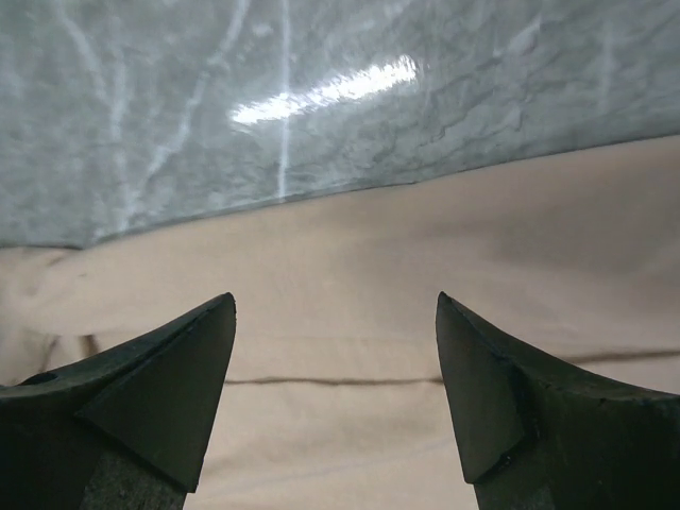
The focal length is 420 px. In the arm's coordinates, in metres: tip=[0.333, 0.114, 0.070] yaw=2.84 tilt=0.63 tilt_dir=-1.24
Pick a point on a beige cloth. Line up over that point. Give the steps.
Beige cloth: at (558, 247)
Going straight down, the gripper lands at: (384, 252)
Error right in the image ≈ 0.071 m
Error up in the image ≈ 0.013 m
Image right, in the arm's axes = (cos(yaw), sin(yaw)) = (cos(2.84), sin(2.84)) = (-0.955, 0.297)
Image up, in the arm's axes = (-sin(yaw), cos(yaw)) = (-0.297, -0.955)
Move = error right × image right + error up × image up = 0.071 × (-0.955, 0.297) + 0.013 × (-0.297, -0.955) = (-0.072, 0.009) m
Goal = tip + move = (0.333, 0.114) + (-0.072, 0.009) = (0.261, 0.123) m
Distance to move = √((-0.072)² + 0.009²) = 0.073 m
Lined up before the move (within 0.02 m)? 0.073 ≥ 0.02, so no
